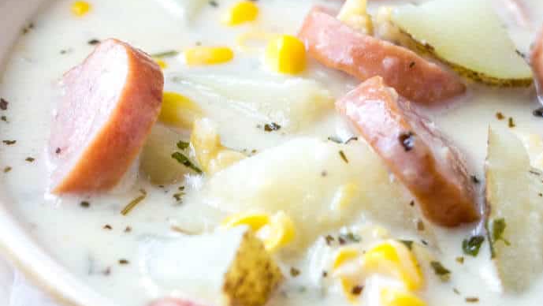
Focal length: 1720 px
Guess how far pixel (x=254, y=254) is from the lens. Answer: Somewhere near 24.5 centimeters.
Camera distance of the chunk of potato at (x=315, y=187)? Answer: Around 26.1 centimeters.
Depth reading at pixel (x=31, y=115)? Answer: The camera is 28.3 centimeters from pixel (x=31, y=115).
